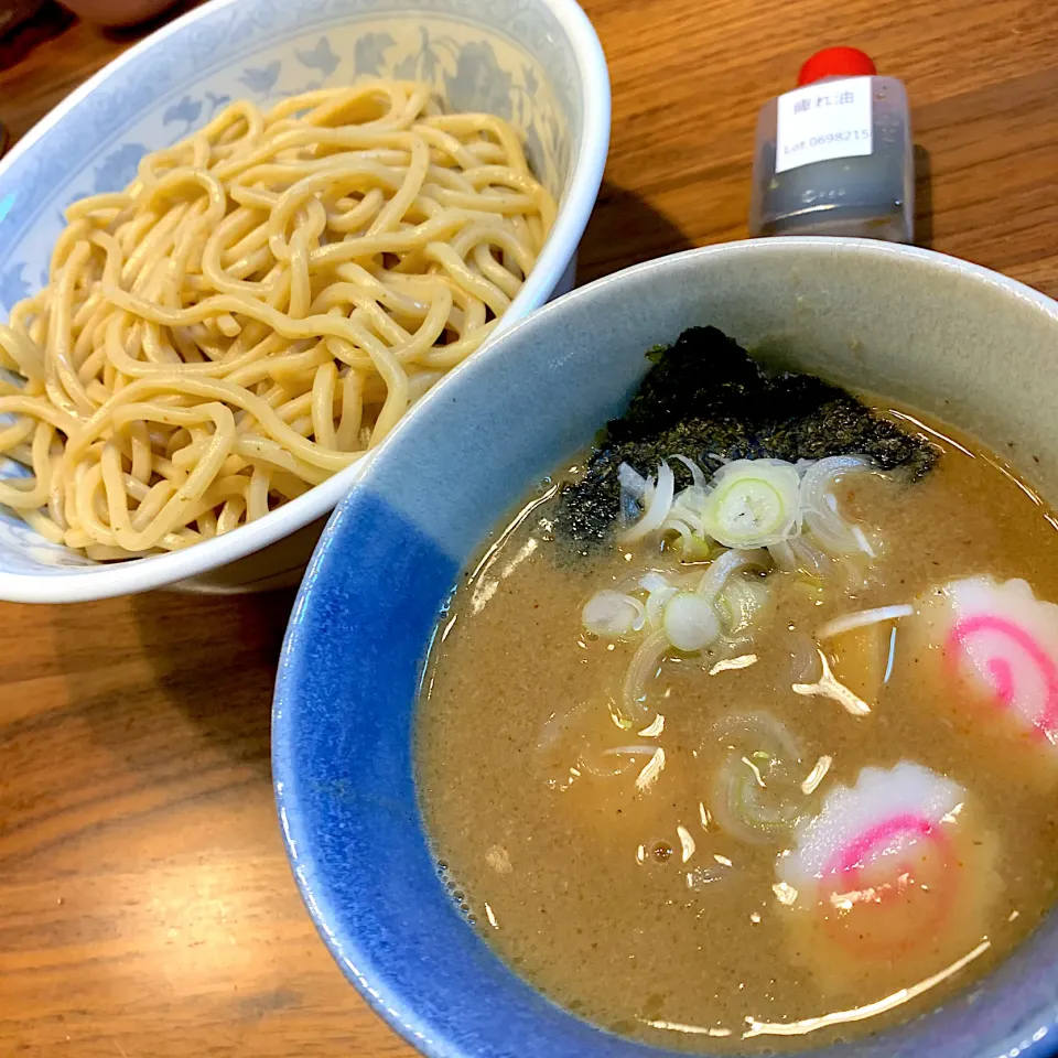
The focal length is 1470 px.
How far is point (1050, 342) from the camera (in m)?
0.294
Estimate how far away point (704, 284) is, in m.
0.319
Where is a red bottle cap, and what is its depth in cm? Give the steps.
Location: (837, 65)
Opposite edges: (797, 75), (872, 61)
Size in the image = √((872 − 797)² + (75 − 61)²) = 76 px
Physical size ≈ 2.1 cm
Distance from the camera = focal length × physical size / size in the image = 1470 × 2.1 / 76 = 40.6 cm
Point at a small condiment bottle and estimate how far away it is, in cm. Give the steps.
Location: (835, 153)
Opposite edges: (822, 233), (853, 47)
Size in the image = √((853 − 822)² + (233 − 47)²) = 189 px
Physical size ≈ 5.0 cm
Distance from the camera = focal length × physical size / size in the image = 1470 × 5.0 / 189 = 38.9 cm
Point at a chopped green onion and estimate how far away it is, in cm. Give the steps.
Location: (754, 504)
Opposite edges: (703, 525), (800, 483)
Size in the image = √((800 − 703)² + (525 − 483)²) = 106 px
Physical size ≈ 2.3 cm
Distance from the camera = focal length × physical size / size in the image = 1470 × 2.3 / 106 = 31.9 cm
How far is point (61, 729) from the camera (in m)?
0.401
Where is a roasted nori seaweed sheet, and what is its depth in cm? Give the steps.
Location: (727, 427)
Opposite edges: (562, 493), (932, 446)
Size in the image = √((932 − 562)² + (493 − 446)²) = 373 px
Physical size ≈ 8.5 cm
Distance from the camera = focal length × physical size / size in the image = 1470 × 8.5 / 373 = 33.5 cm
